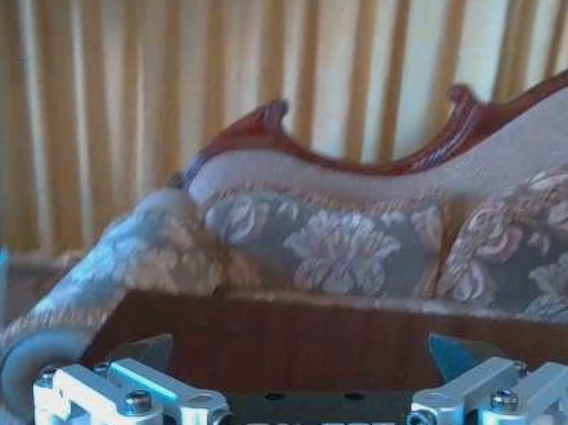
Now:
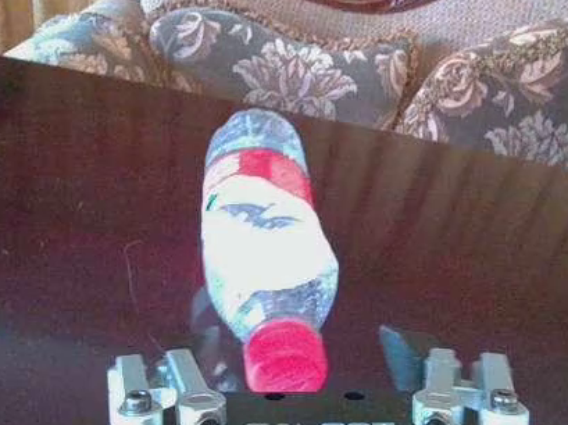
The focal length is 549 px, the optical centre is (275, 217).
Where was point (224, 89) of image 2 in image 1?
[279, 262]
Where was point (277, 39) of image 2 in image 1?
[319, 211]
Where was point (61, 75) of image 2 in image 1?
[209, 302]
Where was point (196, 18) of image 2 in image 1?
[247, 202]
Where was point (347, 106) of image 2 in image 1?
[393, 263]
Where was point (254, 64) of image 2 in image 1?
[303, 236]
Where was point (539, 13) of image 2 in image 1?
[551, 159]
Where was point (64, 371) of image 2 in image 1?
out of view
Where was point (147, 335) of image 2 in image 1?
out of view
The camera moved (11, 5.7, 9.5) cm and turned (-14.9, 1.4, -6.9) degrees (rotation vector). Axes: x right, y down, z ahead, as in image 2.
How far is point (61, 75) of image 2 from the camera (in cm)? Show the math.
Same point in image 1: (209, 302)
Lens distortion: small
Corrected for the turn = (209, 302) rotated by (14.9, -1.4, 6.9) degrees = (195, 149)
Parallax in x = 195 − 61 = 134 px
Pixels from centre = 195 − 275 = -80 px
Depth = (focal length × move right − pixels from centre × move ahead) / parallax = (549 × 11 − (-80) × 9.5) / 134 = (6039 − (-760)) / 134 = 6799 / 134 = 50.7 cm
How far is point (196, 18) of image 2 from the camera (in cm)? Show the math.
Same point in image 1: (247, 202)
Lens distortion: small
Corrected for the turn = (247, 202) rotated by (14.9, -1.4, 6.9) degrees = (243, 51)
Parallax in x = 243 − 196 = 47 px
Pixels from centre = 243 − 275 = -32 px
Depth = (focal length × move right − pixels from centre × move ahead) / parallax = (549 × 11 − (-32) × 9.5) / 47 = (6039 − (-304)) / 47 = 6343 / 47 = 135.0 cm
